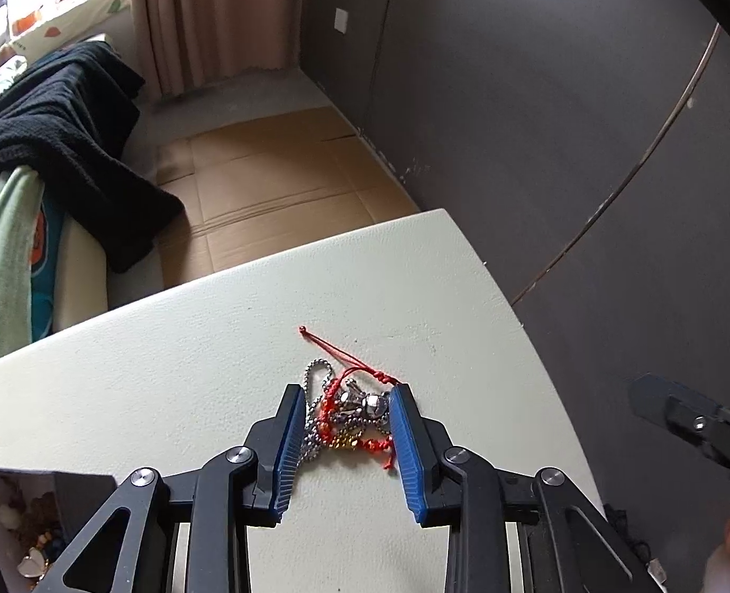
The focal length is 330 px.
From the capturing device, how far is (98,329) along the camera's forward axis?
0.542 feet

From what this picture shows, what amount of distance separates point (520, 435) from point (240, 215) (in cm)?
78.2

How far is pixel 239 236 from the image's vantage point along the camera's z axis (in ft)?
2.421

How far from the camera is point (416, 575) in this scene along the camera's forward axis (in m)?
0.130

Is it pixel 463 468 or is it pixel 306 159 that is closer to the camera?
pixel 463 468

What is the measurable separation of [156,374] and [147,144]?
1141 millimetres

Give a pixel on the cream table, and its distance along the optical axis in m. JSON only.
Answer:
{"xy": [184, 365], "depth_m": 0.168}

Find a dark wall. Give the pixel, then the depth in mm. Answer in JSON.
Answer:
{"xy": [555, 127], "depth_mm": 414}

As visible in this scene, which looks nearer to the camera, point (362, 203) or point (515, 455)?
point (515, 455)

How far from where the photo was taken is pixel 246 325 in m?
0.187

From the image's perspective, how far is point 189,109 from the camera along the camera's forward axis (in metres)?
1.002

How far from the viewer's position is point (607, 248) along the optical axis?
1.331ft

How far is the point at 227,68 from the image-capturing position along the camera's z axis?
1035 mm

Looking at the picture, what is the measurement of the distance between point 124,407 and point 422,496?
0.588 ft

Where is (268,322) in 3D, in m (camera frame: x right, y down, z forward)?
(-0.058, 0.016, 0.190)

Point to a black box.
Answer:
(26, 518)

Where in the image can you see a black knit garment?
[68, 143]

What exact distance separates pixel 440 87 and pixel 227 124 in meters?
0.762

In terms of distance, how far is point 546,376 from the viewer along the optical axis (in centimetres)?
19.6

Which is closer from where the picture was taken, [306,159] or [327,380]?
[327,380]

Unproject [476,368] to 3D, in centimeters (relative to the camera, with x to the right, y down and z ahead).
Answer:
(7.1, 4.5, 19.4)
